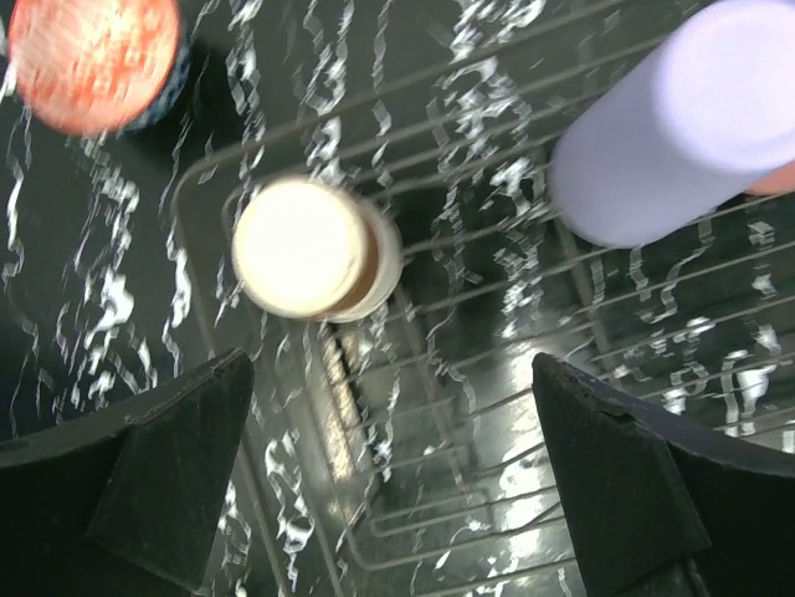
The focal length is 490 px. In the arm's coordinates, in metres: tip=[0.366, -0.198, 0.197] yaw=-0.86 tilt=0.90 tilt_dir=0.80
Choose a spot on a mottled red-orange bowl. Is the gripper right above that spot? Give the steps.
Mottled red-orange bowl: pixel (92, 61)
Going straight down, the gripper lands at: (424, 341)
Offset right in the picture ≈ -0.238 m
Offset up in the picture ≈ 0.196 m
Picture right, in the arm's axes = (cos(yaw), sin(yaw)) = (cos(-0.86), sin(-0.86)) = (0.652, -0.758)
Picture up, in the arm's axes = (-sin(yaw), cos(yaw)) = (0.758, 0.652)
Move = offset right × picture right + offset up × picture up = -0.238 × (0.652, -0.758) + 0.196 × (0.758, 0.652) = (-0.007, 0.308) m
Goal = tip + move = (0.366, -0.198) + (-0.007, 0.308) = (0.359, 0.110) m
Length of the move = √((-0.007)² + 0.308²) = 0.308 m
Lined up (within 0.02 m)? 0.308 ≥ 0.02, so no
